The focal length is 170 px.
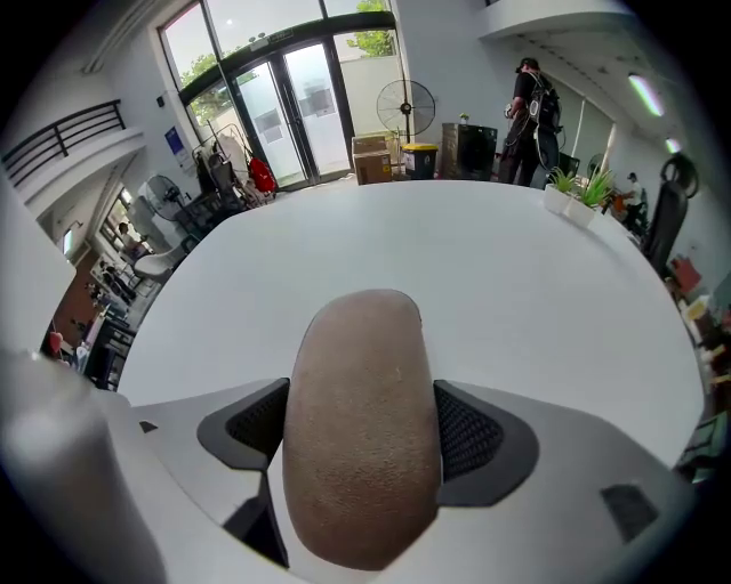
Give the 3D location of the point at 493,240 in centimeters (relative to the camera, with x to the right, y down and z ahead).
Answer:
(21.6, -9.5, 23.3)

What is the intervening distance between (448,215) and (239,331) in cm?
39.8

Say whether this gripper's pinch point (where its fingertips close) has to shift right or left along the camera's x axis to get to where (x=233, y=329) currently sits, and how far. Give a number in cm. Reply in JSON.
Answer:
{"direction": "left", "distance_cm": 17.5}

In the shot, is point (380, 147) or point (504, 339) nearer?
point (504, 339)

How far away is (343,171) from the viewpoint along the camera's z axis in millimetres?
2804

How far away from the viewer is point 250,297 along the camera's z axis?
243mm

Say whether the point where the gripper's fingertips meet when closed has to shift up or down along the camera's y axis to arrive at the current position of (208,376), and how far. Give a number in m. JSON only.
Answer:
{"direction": "down", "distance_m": 0.052}

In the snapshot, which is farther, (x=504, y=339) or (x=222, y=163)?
(x=222, y=163)

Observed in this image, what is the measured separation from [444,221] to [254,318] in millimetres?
345

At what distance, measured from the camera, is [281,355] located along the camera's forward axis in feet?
0.594

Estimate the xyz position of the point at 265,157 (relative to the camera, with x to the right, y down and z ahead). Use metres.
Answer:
(-1.773, -2.620, 2.442)

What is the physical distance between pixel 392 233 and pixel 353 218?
9.4 cm

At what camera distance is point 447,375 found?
14.0cm

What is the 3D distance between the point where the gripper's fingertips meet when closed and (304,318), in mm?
119

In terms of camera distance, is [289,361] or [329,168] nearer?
[289,361]

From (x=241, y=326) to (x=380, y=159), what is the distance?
103.47 inches

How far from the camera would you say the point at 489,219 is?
26.6 centimetres

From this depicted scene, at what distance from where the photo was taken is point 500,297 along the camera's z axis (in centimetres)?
17.6

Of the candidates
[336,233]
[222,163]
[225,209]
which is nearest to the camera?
[336,233]

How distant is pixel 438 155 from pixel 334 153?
5.866 feet

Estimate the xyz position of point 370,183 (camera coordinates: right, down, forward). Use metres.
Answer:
(0.140, -1.682, 2.237)

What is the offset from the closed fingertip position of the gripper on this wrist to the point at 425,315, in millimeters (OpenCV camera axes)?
(77, -35, 73)

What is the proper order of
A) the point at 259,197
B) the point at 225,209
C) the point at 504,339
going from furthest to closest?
the point at 259,197
the point at 225,209
the point at 504,339

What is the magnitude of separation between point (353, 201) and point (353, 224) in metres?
0.100

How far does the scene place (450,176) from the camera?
80.83 inches

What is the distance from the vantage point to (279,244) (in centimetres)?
31.0

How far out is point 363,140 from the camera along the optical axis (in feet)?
6.826
